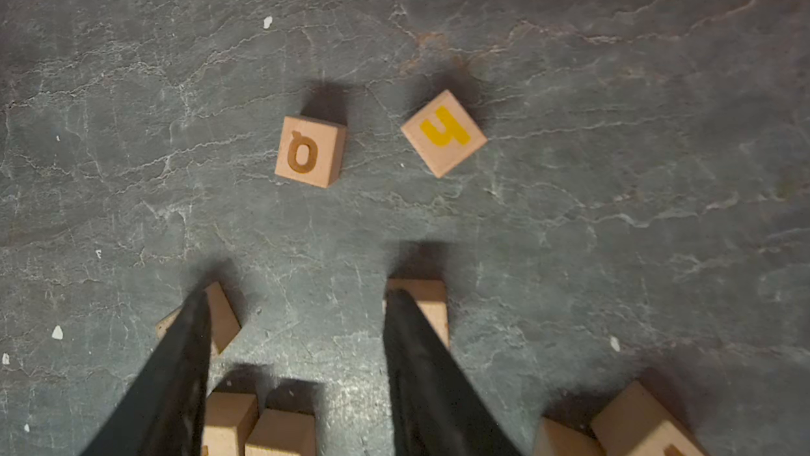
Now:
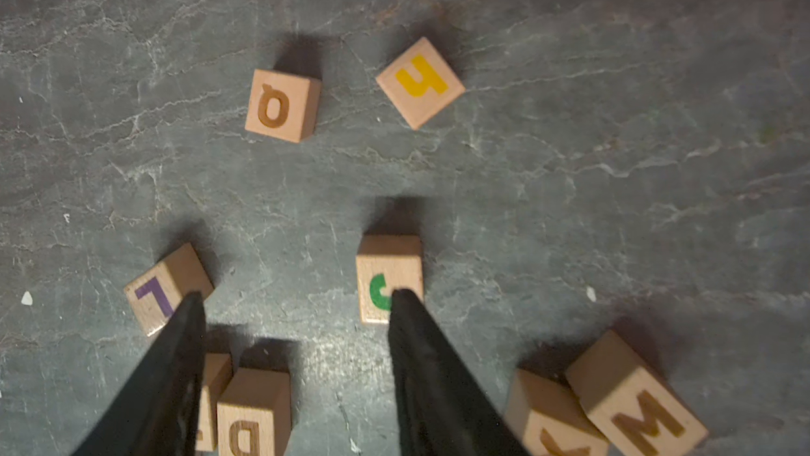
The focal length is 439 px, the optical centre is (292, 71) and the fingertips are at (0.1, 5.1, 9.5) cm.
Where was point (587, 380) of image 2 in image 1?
[613, 432]
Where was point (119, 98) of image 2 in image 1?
[152, 139]
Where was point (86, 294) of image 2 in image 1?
[115, 329]
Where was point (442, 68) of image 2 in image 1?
[464, 119]
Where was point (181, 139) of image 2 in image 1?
[210, 179]
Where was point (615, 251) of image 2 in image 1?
[637, 301]
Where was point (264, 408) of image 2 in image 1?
[291, 451]
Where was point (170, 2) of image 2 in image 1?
[202, 49]
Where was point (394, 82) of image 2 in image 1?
[418, 132]
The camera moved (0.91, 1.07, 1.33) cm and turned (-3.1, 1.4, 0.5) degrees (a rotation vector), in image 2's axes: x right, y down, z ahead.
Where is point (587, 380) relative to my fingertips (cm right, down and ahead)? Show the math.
Match in image 1: (613, 432)
Lens distortion: small
Corrected for the turn = (613, 432) rotated by (3.1, -1.4, -0.5) degrees = (587, 386)
Disparity in y = 386 − 380 = 6 px, too small to triangulate
Estimated depth ≈ 19.1 cm
Right of the camera ≈ 12.8 cm
Down from the camera ≈ 12.5 cm
Offset = (right, down, depth) − fingertips = (12.8, 12.5, 19.1) − (0.1, 5.1, 9.5) = (12.7, 7.4, 9.6) cm
Between the fingers? no
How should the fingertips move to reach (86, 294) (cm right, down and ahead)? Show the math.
Match in image 1: (115, 329)
Lens distortion: small
Corrected for the turn = (115, 329) rotated by (3.1, -1.4, -0.5) degrees = (110, 302)
Disparity in x = 110 − 86 = 24 px
Pixels from centre = 110 − 292 = -182 px
Depth = (focal length × move right − pixels from centre × move ahead) / disparity = (439 × 0.91 − (-182) × 1.33) / 24 = (399.49 − (-242.06)) / 24 = 641.55 / 24 = 26.7 cm
Right of the camera ≈ -12.6 cm
Down from the camera ≈ 12.6 cm
Offset = (right, down, depth) − fingertips = (-12.6, 12.6, 26.7) − (0.1, 5.1, 9.5) = (-12.7, 7.5, 17.2) cm
Between the fingers? no
